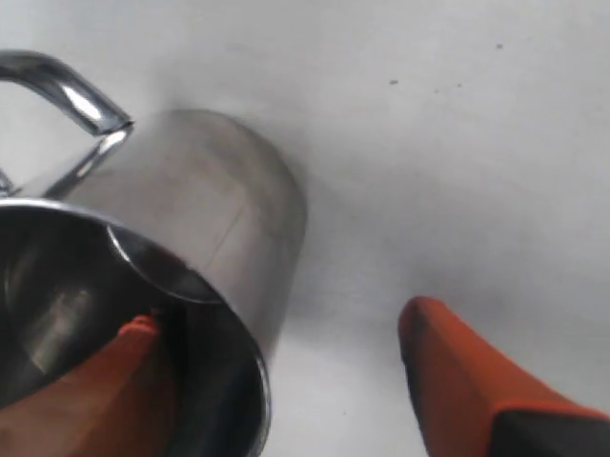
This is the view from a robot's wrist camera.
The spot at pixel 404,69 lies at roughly 0.138 meters from the camera.
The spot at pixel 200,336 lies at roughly 0.158 meters from the camera.
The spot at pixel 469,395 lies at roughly 0.081 meters from the camera.
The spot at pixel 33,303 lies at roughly 0.137 meters from the camera.
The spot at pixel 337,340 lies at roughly 0.180 meters from the camera.
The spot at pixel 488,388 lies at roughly 0.077 meters from the camera.
